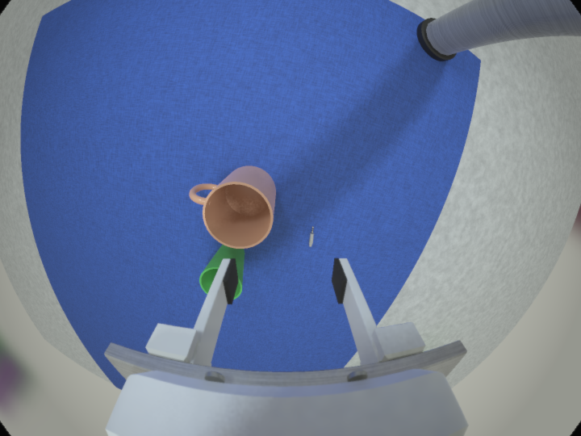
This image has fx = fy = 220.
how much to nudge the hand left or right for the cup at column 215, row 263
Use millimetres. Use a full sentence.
Centering the tool tip on the cup at column 215, row 263 calls for a sideways translation of 108 mm left.
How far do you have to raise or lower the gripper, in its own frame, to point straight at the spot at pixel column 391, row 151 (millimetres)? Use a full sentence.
The gripper-frame vertical offset from the gripper line to the spot at pixel column 391, row 151 comes out to 44 mm up.
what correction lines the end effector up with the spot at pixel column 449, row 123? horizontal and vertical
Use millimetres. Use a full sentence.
You point straight at the spot at pixel column 449, row 123 after moving 321 mm right and 114 mm up.
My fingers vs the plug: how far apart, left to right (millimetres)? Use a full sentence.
The side offset from the fingertips to the plug works out to 48 mm right.
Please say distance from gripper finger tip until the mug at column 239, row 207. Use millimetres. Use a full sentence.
From the fingertips, the distance to the mug at column 239, row 207 comes to 289 mm.
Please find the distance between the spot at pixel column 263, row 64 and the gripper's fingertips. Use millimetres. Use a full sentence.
From the end effector fingertips to the spot at pixel column 263, row 64 it is 326 mm.
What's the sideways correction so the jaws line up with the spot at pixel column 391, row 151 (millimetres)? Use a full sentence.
The side offset from the fingertips to the spot at pixel column 391, row 151 works out to 188 mm right.
